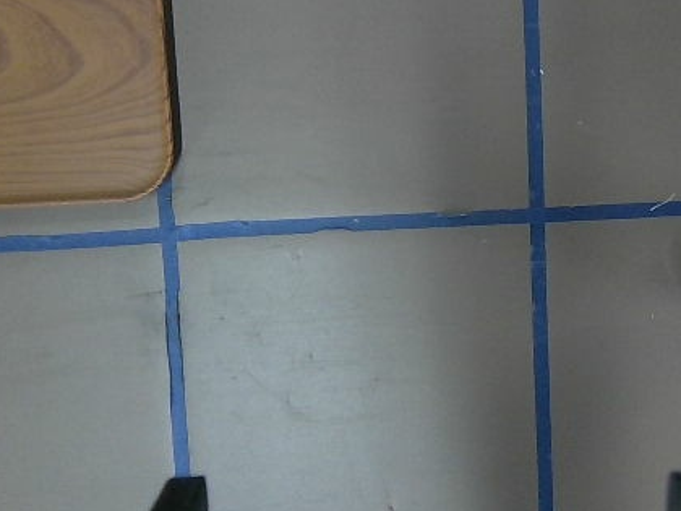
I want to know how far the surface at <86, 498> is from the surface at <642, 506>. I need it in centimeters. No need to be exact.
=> 37
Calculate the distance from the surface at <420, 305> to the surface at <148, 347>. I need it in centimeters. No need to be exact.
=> 18
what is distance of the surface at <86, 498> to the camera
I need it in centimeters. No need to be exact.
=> 52
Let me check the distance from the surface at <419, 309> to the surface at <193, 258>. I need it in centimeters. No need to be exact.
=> 15
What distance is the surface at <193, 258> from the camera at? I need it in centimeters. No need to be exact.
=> 50
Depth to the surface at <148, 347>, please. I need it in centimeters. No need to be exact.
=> 51
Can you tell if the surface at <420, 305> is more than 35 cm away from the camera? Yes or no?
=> Yes.
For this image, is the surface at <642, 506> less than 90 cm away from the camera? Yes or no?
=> Yes.
